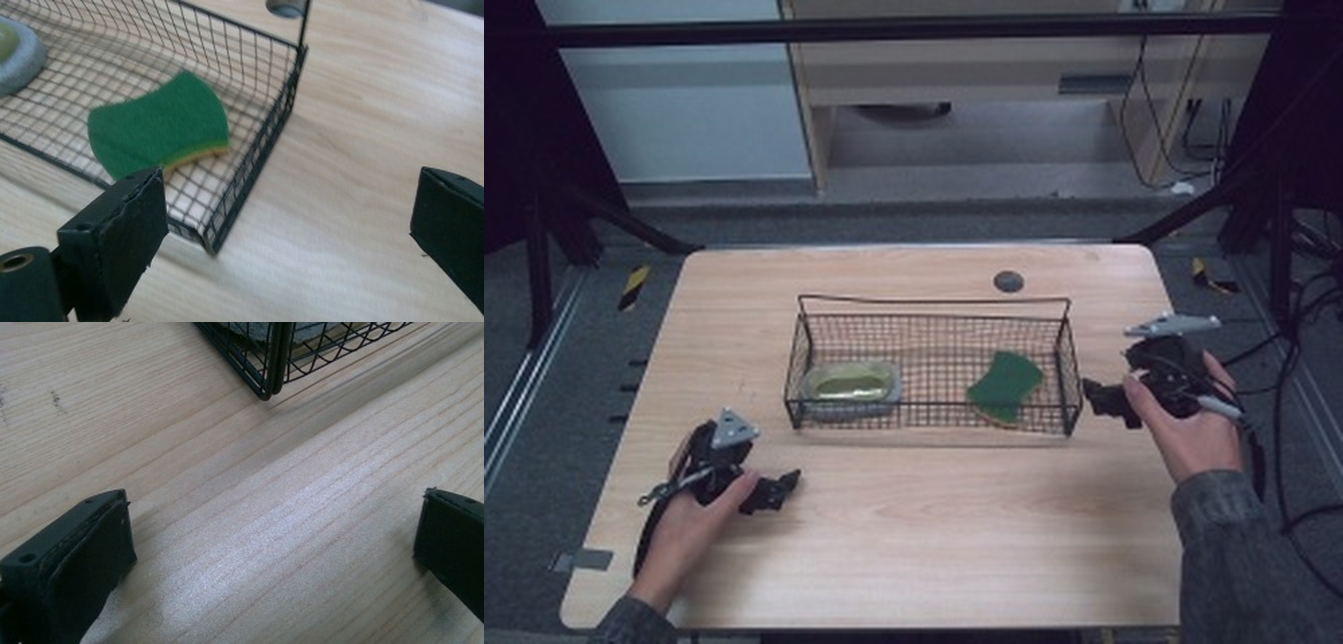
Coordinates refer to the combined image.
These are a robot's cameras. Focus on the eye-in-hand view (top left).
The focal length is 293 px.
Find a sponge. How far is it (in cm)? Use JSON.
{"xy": [159, 127], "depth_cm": 22.0}
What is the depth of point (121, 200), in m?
0.072
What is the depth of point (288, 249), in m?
0.211
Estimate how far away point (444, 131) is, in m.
0.267
